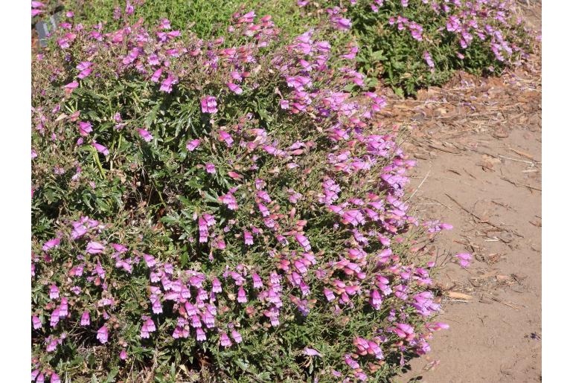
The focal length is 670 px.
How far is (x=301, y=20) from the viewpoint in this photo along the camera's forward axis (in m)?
5.60

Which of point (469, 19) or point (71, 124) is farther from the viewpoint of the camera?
point (469, 19)

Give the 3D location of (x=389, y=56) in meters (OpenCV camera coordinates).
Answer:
(1.01, -1.33, 6.55)

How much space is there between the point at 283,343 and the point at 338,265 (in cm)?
49

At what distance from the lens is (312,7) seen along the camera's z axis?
6.15 m

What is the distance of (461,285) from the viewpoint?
450 centimetres

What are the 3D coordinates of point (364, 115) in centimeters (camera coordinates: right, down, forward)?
(48, -47, 413)

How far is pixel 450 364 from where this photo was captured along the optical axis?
3.94 meters

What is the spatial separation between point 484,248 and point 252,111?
7.16 ft

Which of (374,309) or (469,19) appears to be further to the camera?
(469,19)

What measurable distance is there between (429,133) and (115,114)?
3500 millimetres

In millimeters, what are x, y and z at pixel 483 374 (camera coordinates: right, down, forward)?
(1150, 1070, 3889)

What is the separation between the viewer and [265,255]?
3.34 metres

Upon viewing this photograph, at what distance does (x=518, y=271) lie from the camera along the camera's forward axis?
467 cm

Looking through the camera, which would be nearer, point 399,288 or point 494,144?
point 399,288

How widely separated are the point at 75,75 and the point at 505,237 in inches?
128

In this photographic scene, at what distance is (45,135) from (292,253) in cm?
132

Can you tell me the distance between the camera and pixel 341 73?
462cm

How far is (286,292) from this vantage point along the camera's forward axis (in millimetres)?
3287

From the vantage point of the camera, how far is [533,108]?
6711mm

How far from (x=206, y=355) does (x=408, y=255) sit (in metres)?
1.34
